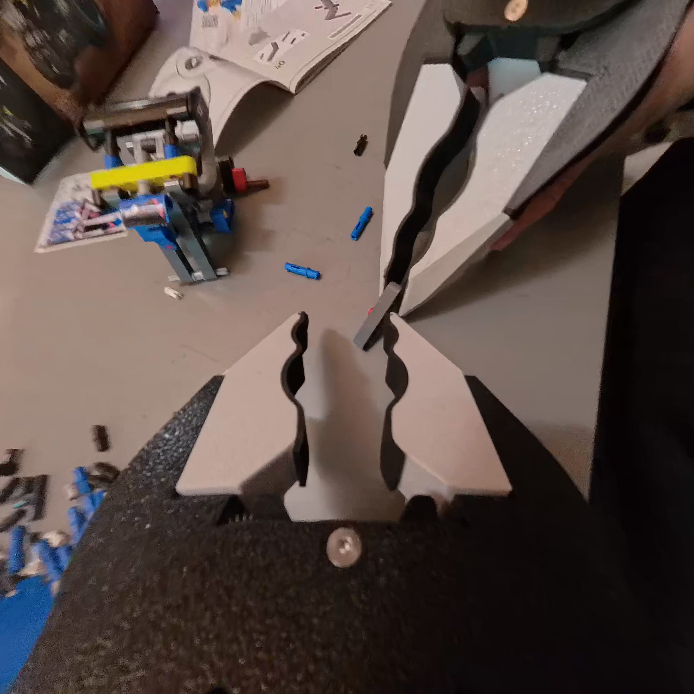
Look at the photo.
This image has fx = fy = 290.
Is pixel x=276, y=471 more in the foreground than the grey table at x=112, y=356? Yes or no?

Yes

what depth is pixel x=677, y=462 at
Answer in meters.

0.111m

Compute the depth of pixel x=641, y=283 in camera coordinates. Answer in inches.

5.6in

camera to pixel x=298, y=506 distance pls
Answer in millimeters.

142mm

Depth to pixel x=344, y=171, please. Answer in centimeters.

21.1cm

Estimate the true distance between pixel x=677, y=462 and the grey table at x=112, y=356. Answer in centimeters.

29.4cm

